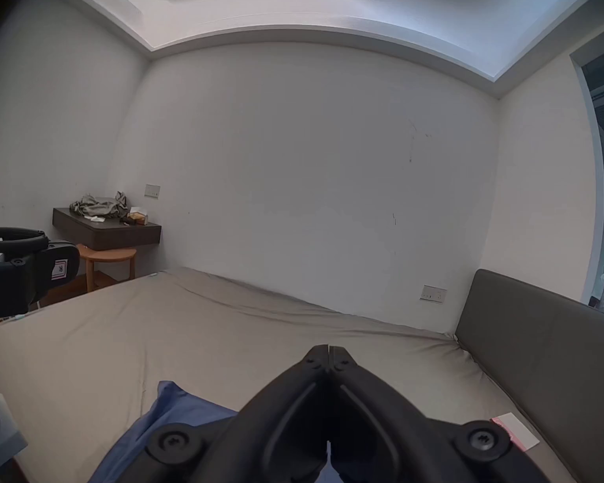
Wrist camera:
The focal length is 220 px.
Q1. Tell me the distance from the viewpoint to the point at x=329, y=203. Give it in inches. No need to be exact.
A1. about 52 in

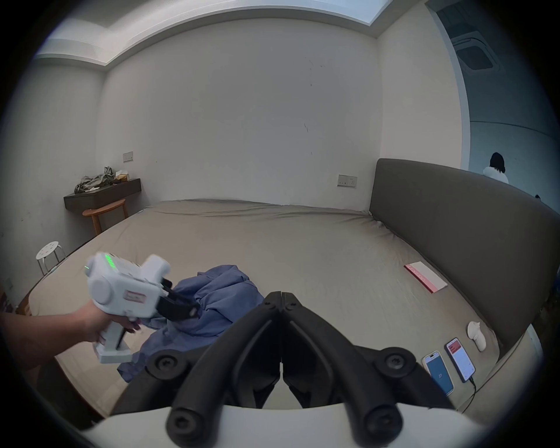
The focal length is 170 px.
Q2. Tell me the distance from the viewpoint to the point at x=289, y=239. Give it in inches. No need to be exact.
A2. about 33 in

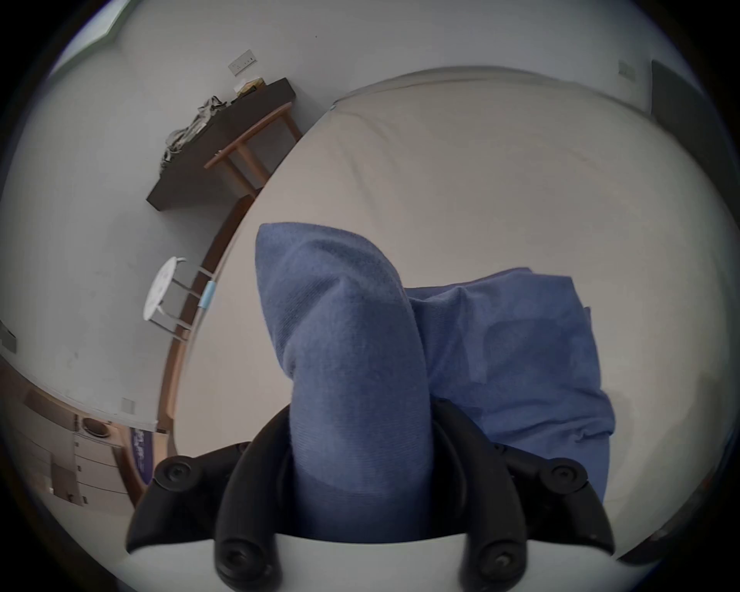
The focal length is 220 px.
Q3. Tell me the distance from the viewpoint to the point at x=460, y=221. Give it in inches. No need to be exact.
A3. about 8 in

